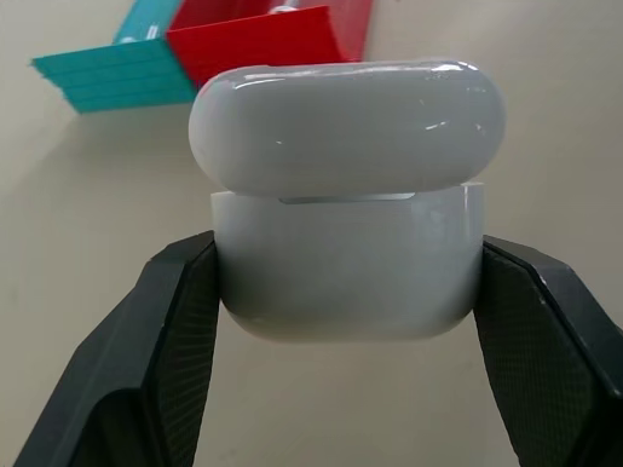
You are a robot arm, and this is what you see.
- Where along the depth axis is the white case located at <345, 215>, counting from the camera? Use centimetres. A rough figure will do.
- 8 cm
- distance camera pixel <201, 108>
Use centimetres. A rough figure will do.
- 7 cm
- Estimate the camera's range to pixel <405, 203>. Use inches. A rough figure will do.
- 3 in
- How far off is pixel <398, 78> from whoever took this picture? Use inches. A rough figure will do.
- 3 in
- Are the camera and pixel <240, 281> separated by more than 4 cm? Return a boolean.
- True
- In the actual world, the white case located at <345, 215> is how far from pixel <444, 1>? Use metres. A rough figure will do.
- 0.21 m
